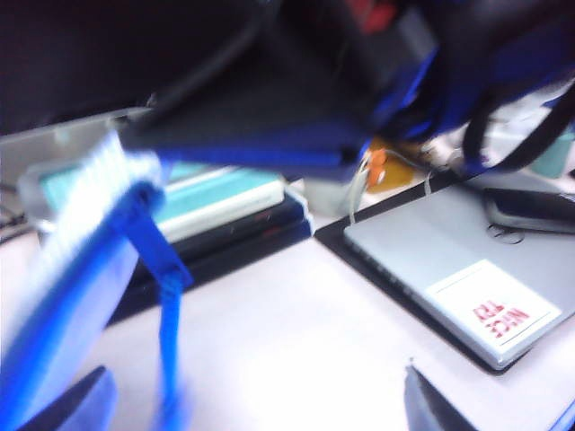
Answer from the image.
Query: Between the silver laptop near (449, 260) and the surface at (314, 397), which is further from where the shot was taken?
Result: The silver laptop near (449, 260).
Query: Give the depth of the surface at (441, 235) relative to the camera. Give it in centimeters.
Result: 49.2 cm.
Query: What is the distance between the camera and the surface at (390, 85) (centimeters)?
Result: 10.7 cm.
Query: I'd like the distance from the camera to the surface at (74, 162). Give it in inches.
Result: 20.0 in.
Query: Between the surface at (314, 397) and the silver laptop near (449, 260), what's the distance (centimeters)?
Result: 21.5 cm.
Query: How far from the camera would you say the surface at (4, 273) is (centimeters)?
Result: 48.8 cm.
